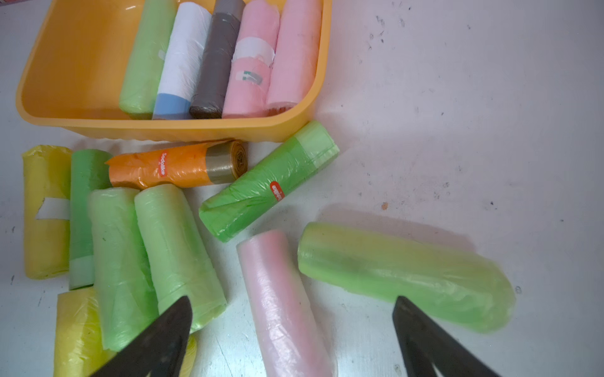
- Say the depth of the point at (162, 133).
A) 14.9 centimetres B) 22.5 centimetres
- B
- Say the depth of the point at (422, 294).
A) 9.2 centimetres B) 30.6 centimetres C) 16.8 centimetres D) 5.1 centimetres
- C
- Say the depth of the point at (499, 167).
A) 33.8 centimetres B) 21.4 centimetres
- B
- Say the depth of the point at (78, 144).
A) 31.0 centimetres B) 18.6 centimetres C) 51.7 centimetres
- A
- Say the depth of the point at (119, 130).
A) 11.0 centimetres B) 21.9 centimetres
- B
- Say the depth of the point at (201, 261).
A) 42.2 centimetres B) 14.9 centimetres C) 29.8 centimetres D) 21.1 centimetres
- D
